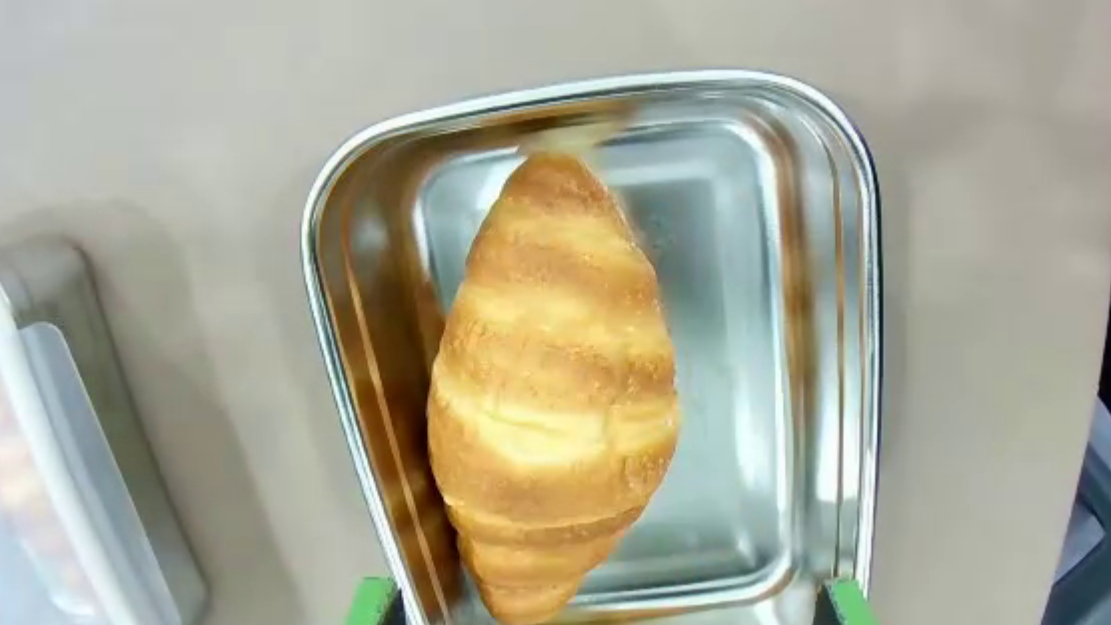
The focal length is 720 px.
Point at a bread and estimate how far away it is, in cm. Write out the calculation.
Location: (552, 408)
Endpoints: (429, 394), (674, 381)
Size in the image = √((674 − 429)² + (394 − 381)²) = 245 px
True size ≈ 6.3 cm
Distance from the camera = focal length × true size / size in the image = 720 × 6.3 / 245 = 18.5 cm
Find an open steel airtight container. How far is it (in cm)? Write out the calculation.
Location: (848, 318)
Endpoints: (346, 434), (880, 381)
Size in the image = √((880 − 346)² + (434 − 381)²) = 537 px
True size ≈ 12.7 cm
Distance from the camera = focal length × true size / size in the image = 720 × 12.7 / 537 = 17.0 cm
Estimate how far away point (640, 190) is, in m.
0.198
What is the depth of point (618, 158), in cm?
19.4
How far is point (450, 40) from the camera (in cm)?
18.2
